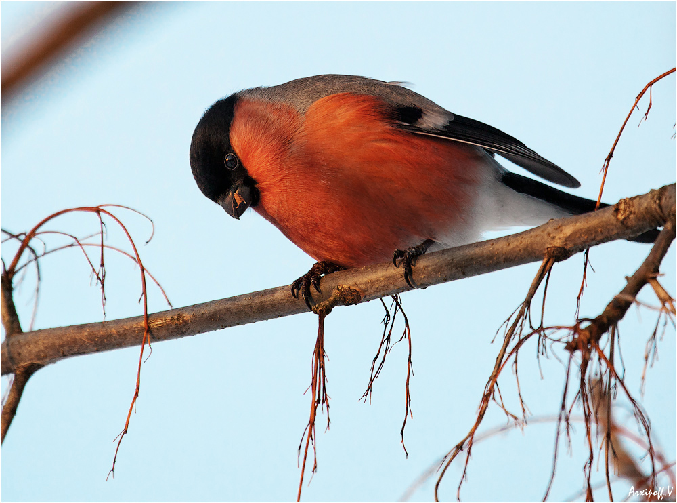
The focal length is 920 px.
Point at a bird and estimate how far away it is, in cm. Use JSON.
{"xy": [369, 173], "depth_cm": 26.8}
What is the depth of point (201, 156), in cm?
28.9
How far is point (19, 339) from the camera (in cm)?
24.7
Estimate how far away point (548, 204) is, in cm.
30.8
